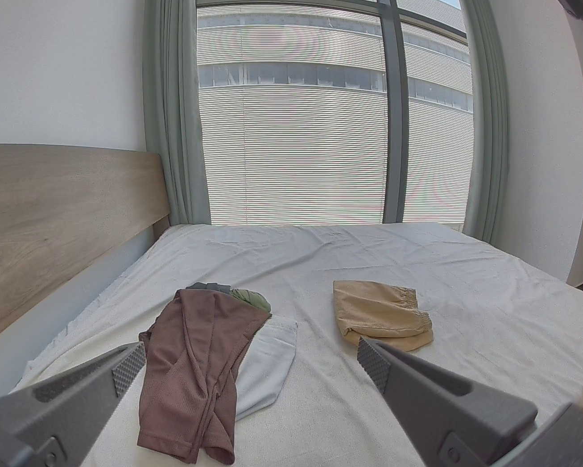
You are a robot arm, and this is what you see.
Question: how much further back is the spot at 394,36 compared to the spot at 99,48
Answer: 74.4 cm.

Question: What's the depth of the spot at 111,197 in this frame?
Answer: 70.9 cm.

Question: Not the pixel distance, the real one: how far is the spot at 394,36 from the spot at 188,350?
Answer: 214.2 cm.

Question: When you look at this photo, can you tell me which of the two, the spot at 83,51 or the spot at 188,350, is positioned farther away from the camera that took it?
Answer: The spot at 83,51.

Question: Which has the larger depth value, the spot at 435,104 or the spot at 385,410?
Answer: The spot at 435,104.

